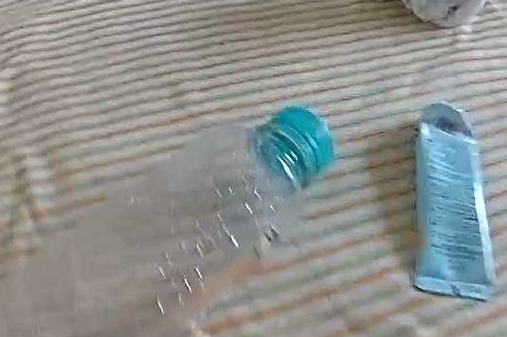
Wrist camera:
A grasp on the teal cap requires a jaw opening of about 3.0 cm.
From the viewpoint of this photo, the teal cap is 23.0 cm away.
